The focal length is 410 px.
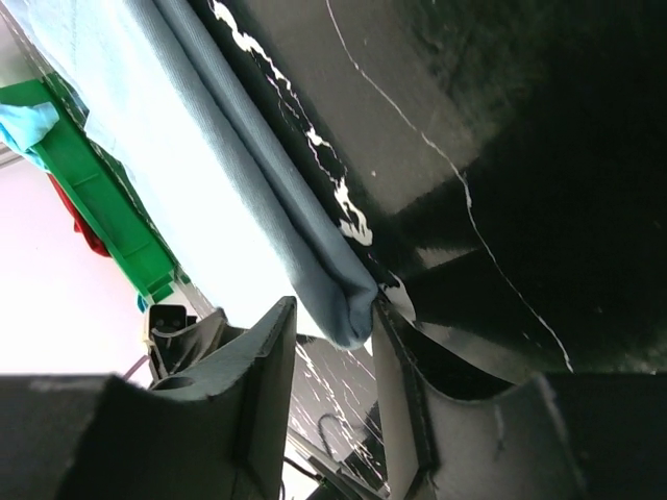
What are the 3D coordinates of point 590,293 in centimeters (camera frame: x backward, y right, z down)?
(-7.8, 4.9, 0.7)

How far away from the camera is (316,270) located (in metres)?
0.140

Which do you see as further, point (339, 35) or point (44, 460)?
point (339, 35)

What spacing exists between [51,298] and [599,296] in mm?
890

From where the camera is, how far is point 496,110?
0.072 meters

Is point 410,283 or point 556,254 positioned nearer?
point 556,254

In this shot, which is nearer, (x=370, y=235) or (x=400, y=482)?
(x=400, y=482)

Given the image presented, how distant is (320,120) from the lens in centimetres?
11.4

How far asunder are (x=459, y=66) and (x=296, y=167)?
76mm

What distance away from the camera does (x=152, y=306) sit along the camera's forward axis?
1.495 feet

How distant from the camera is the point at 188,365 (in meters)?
0.362

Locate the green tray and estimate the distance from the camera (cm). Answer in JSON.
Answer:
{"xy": [95, 199], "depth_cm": 57.8}

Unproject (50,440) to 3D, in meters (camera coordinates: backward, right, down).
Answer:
(-0.031, -0.022, 0.014)

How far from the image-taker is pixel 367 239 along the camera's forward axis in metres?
0.131

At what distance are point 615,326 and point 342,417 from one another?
26.3 cm

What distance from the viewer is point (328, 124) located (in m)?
0.112

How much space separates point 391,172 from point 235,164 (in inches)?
2.19

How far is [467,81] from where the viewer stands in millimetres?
73
